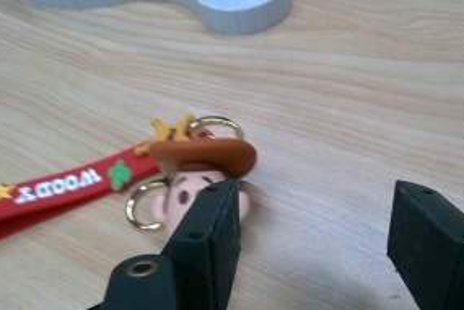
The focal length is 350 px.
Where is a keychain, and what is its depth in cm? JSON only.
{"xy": [199, 159], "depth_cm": 12.6}
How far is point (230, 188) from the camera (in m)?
0.099
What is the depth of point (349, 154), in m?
0.157
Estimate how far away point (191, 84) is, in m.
0.188
